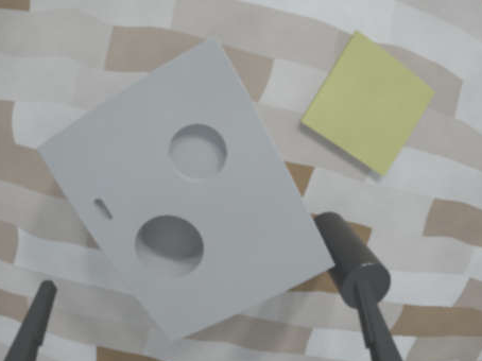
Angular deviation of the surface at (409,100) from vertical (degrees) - 90°
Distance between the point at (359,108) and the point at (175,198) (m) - 0.131 m
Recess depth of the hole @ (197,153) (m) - 0.005 m
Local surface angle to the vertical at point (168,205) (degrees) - 90°
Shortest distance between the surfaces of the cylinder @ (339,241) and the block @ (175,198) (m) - 0.005 m
